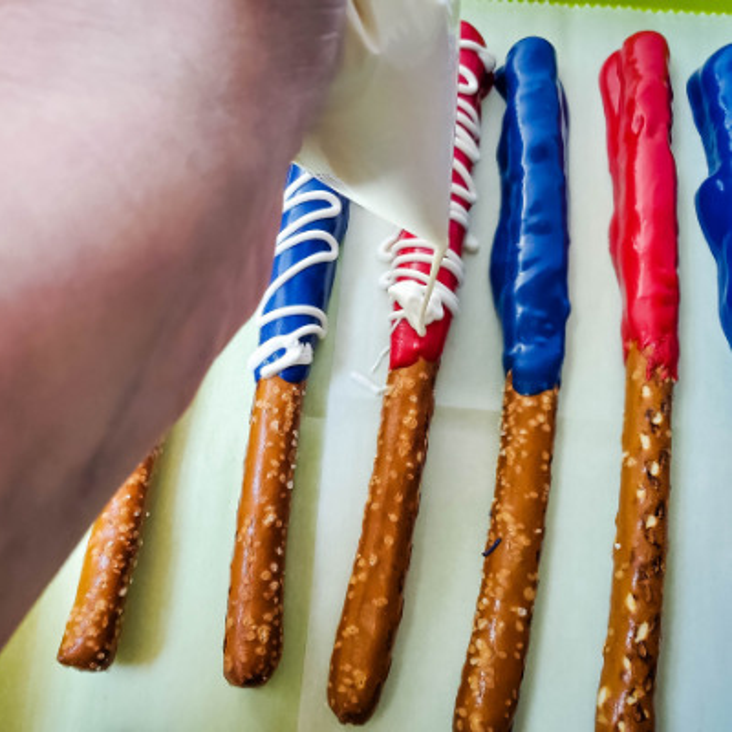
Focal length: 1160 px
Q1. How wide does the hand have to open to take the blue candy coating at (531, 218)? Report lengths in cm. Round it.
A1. 2 centimeters

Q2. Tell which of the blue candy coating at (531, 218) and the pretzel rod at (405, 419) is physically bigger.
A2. the pretzel rod

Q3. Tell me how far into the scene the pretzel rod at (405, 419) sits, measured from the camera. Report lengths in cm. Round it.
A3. 31 centimeters

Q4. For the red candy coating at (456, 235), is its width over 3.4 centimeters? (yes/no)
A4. no

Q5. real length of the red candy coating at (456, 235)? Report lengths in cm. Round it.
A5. 9 centimeters

